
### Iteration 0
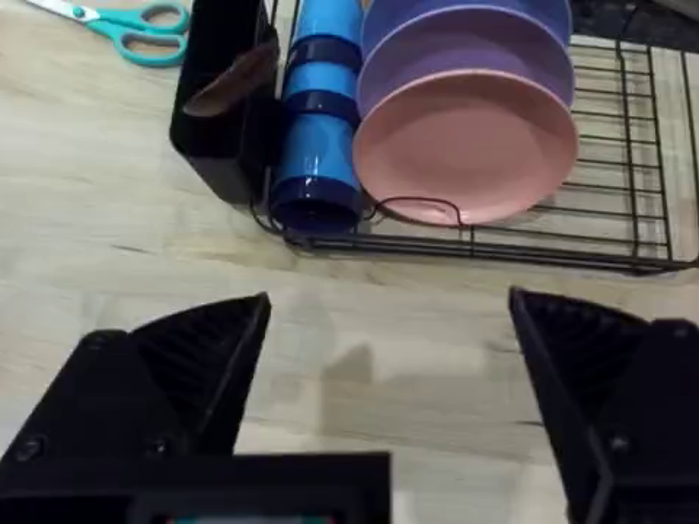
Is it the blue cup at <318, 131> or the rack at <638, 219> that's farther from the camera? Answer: The rack.
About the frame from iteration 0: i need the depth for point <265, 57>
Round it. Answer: 0.30 meters.
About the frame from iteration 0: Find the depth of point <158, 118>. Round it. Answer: 0.54 meters.

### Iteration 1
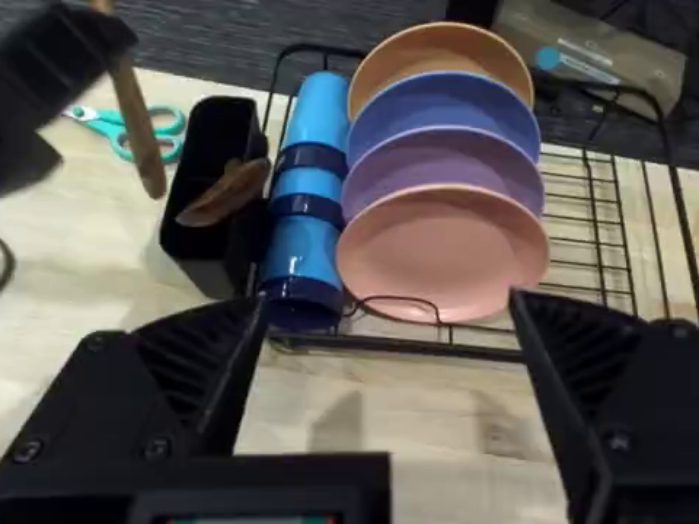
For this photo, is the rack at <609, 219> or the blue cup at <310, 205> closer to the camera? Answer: The blue cup.
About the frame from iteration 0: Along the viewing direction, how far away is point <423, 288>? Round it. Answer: 0.50 meters.
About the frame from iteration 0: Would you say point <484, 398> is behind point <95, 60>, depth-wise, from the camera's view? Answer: Nope.
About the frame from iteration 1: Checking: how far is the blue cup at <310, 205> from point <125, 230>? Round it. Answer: 0.21 meters.
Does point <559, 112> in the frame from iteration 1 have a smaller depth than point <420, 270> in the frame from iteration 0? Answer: Nope.
